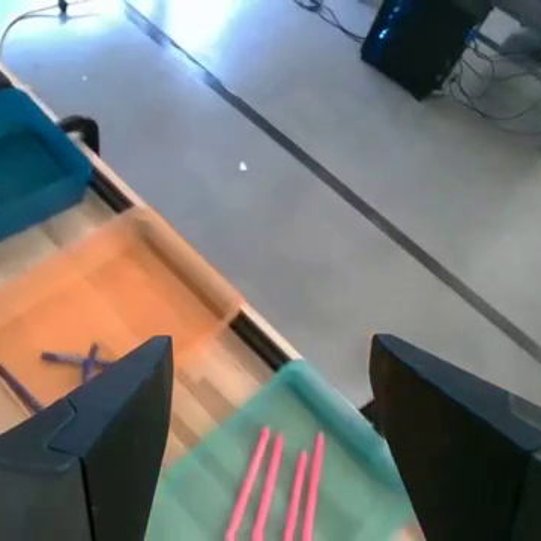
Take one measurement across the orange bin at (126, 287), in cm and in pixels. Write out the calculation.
True size ≈ 24.9 cm
Edges: (11, 370), (203, 260)
Size in pixels = √((203 - 11)² + (370 - 260)²) = 221 px
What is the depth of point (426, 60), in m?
2.623
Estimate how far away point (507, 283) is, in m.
2.044
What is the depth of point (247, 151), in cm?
213.9
